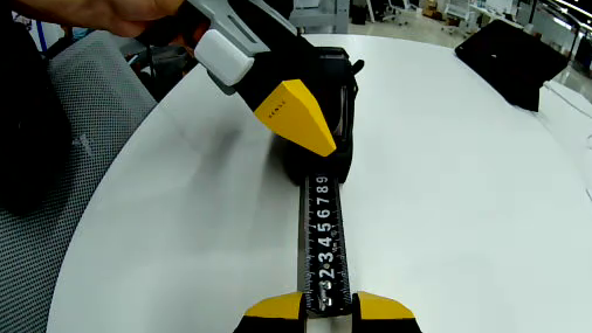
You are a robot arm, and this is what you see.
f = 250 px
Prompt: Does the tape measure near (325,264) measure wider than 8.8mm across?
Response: Yep.

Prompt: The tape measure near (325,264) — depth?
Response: 119mm.

